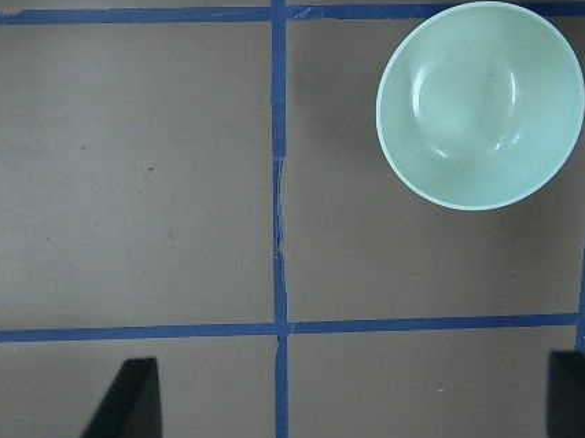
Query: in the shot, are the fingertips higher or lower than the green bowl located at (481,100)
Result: lower
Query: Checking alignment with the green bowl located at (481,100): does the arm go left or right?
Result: right
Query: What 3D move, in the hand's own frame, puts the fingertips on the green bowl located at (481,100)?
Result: right: 115 mm, up: 52 mm and forward: 303 mm
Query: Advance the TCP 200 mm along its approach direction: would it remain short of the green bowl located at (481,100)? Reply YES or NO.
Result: YES
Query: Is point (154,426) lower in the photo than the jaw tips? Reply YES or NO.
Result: YES
